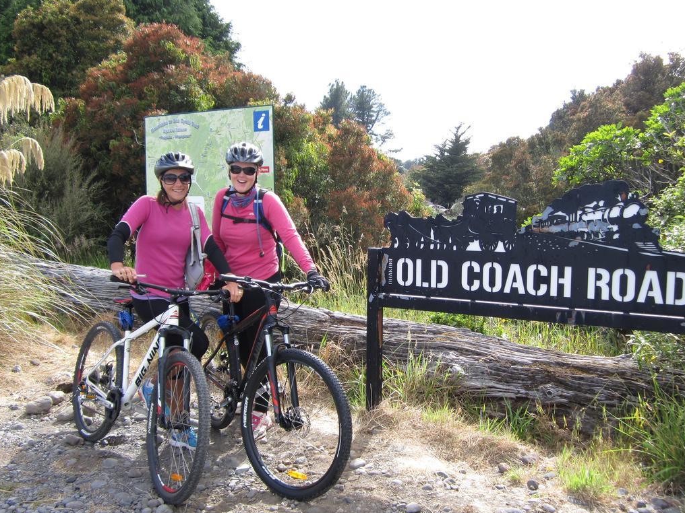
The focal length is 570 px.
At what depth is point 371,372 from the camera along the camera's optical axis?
394cm

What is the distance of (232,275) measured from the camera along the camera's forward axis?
313 centimetres

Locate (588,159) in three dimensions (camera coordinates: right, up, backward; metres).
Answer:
(2.89, 1.14, -6.63)

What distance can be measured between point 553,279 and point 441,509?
1.45 metres

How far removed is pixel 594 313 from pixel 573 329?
2.07m

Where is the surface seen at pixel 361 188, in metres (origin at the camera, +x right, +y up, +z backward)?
(0.33, 1.21, -10.18)

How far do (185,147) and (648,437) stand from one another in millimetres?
5813

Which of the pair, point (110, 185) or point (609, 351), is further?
point (110, 185)

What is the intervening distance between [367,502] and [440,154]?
103ft

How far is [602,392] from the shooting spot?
377 cm

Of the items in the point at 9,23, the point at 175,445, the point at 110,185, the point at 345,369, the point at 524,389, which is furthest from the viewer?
the point at 9,23

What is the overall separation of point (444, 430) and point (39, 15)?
1976cm

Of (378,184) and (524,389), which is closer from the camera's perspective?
(524,389)

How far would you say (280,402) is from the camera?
117 inches

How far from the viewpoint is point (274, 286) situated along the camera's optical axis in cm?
309

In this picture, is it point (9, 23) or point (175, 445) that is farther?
point (9, 23)

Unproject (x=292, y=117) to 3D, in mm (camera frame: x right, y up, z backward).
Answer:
(-808, 2252, -9339)

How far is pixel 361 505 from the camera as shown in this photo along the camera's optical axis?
9.33ft

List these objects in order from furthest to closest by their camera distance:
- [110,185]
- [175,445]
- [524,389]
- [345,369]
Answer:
[110,185] → [345,369] → [524,389] → [175,445]

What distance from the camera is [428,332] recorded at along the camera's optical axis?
15.2 feet

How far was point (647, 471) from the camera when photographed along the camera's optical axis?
121 inches

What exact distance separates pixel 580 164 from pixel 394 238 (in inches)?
154

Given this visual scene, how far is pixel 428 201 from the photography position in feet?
105
